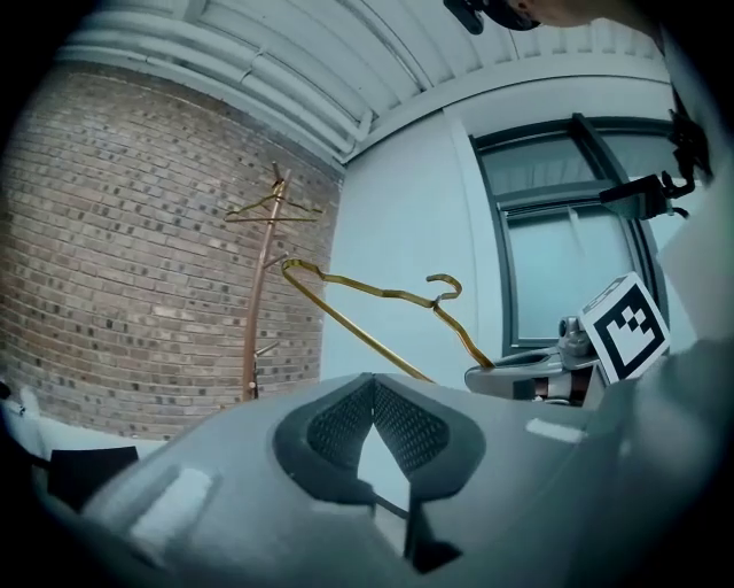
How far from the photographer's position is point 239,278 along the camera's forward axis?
0.826 m

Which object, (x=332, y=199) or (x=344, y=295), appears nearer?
(x=344, y=295)

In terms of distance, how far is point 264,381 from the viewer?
2.888ft

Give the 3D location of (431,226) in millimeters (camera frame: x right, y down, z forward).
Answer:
(303, -316, 787)

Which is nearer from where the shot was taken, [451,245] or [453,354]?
[453,354]

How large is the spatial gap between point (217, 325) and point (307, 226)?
85.8 cm

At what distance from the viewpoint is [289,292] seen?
105.5cm

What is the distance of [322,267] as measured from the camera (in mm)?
1260

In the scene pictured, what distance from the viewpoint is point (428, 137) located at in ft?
2.916

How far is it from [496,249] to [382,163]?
105.6 centimetres

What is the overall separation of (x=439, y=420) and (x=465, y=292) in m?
0.684

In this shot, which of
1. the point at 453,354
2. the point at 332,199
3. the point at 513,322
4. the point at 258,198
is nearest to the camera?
the point at 453,354

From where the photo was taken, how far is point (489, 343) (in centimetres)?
54.1

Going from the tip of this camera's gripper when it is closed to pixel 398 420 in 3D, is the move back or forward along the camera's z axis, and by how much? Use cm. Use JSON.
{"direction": "back", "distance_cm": 3.7}

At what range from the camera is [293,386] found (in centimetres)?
101.5

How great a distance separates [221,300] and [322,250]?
0.753 meters

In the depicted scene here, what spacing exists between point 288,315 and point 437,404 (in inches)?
44.27

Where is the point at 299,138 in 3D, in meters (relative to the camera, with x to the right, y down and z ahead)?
(-0.555, -1.226, 1.060)

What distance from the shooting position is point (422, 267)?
0.785m

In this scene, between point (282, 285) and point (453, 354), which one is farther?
point (282, 285)

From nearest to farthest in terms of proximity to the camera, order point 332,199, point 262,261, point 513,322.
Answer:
1. point 262,261
2. point 513,322
3. point 332,199

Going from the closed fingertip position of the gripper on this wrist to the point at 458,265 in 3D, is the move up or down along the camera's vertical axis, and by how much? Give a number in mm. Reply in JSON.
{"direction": "up", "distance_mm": 161}

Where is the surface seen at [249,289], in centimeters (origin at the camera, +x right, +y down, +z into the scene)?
(-67.9, -1.0, 86.8)

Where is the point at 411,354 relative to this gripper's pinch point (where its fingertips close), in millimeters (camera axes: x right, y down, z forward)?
(179, 228, 630)

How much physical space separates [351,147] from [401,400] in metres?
1.576

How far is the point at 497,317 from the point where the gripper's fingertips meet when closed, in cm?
62.6

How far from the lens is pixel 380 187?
3.599ft
